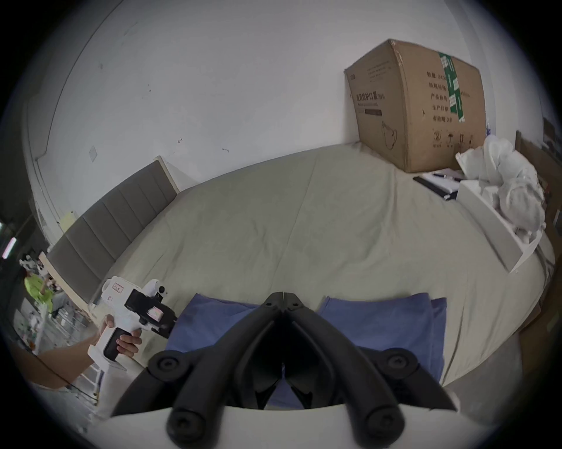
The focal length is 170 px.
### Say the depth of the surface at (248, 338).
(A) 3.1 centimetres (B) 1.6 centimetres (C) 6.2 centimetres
(C) 6.2 centimetres

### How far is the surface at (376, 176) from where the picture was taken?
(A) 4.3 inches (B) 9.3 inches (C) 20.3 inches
(C) 20.3 inches

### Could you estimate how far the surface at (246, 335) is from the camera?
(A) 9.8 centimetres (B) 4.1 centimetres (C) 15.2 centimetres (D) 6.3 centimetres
(D) 6.3 centimetres

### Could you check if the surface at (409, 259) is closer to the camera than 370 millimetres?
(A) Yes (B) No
(A) Yes

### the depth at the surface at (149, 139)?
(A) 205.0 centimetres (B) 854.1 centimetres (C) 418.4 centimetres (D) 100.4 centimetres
(D) 100.4 centimetres

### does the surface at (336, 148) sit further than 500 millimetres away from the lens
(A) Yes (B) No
(A) Yes

